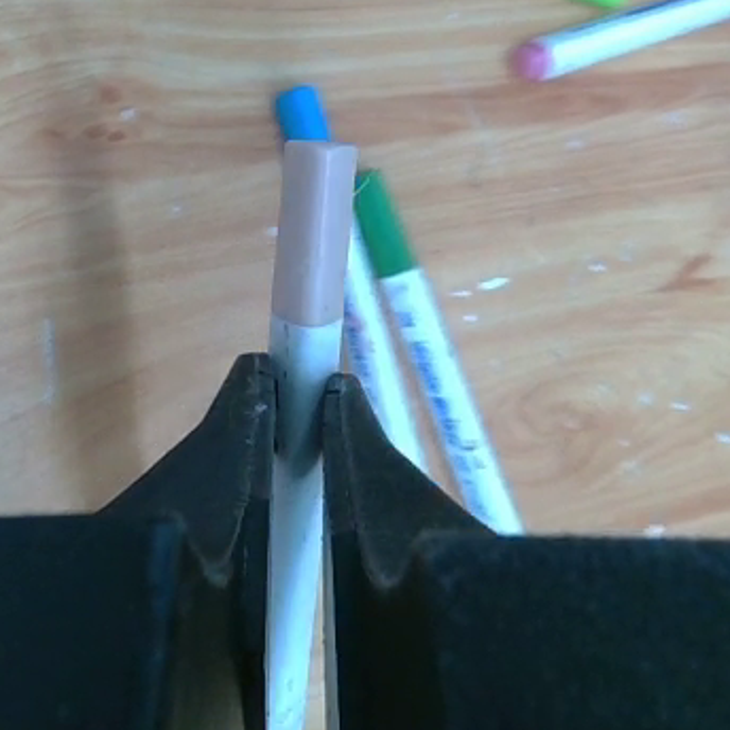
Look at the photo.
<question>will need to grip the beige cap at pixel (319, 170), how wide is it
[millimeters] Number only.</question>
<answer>12</answer>
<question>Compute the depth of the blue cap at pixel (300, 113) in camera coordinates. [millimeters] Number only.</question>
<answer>230</answer>
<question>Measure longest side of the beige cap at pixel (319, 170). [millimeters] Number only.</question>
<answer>30</answer>
